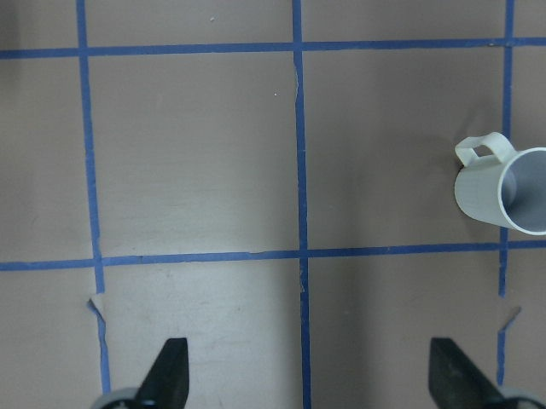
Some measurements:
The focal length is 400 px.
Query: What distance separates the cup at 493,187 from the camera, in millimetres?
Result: Approx. 383 mm.
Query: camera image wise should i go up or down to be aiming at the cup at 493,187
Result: Up.
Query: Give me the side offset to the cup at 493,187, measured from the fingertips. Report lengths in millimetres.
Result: Right 197 mm.
